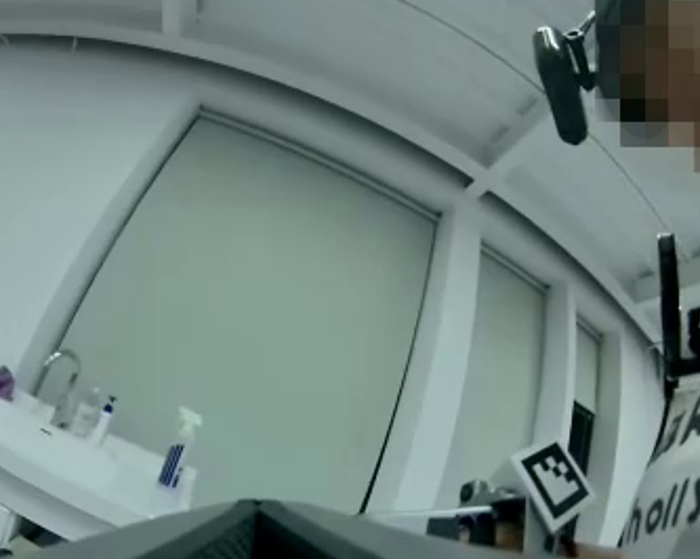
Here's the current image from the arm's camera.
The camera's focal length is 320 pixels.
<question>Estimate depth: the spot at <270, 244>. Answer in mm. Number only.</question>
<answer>1508</answer>
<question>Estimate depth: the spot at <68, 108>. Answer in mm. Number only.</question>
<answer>1197</answer>
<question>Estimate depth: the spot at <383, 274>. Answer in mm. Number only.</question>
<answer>1721</answer>
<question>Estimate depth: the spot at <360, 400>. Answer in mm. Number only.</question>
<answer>1411</answer>
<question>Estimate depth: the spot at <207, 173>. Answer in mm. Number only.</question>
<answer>1534</answer>
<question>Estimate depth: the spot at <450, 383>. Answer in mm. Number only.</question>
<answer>1441</answer>
